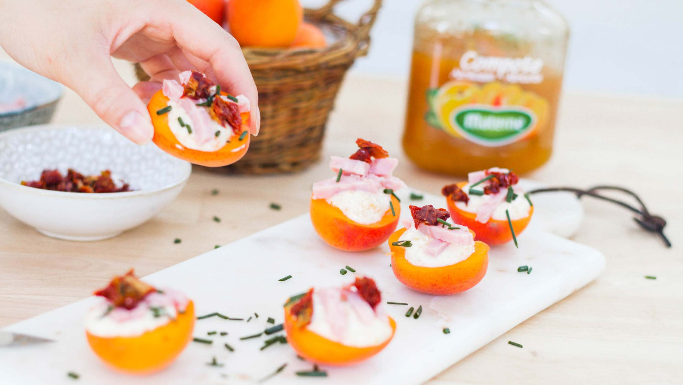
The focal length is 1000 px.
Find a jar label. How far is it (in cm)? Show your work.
Location: (486, 112)
Opposite edges: (429, 105), (545, 118)
Size in the image = sqrt((545 - 429)^2 + (118 - 105)^2) = 117 px
Physical size ≈ 7.6 cm
Distance from the camera = focal length * physical size / size in the image = 1000 * 7.6 / 117 = 65.0 cm
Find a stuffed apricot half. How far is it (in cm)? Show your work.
Location: (339, 323)
Opposite edges: (285, 327), (392, 319)
Size in the image = sqrt((392 - 285)^2 + (327 - 319)^2) = 107 px
Physical size ≈ 4.4 cm
Distance from the camera = focal length * physical size / size in the image = 1000 * 4.4 / 107 = 41.1 cm
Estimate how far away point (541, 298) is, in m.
0.498
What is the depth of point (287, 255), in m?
0.523
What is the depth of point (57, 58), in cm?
45.4
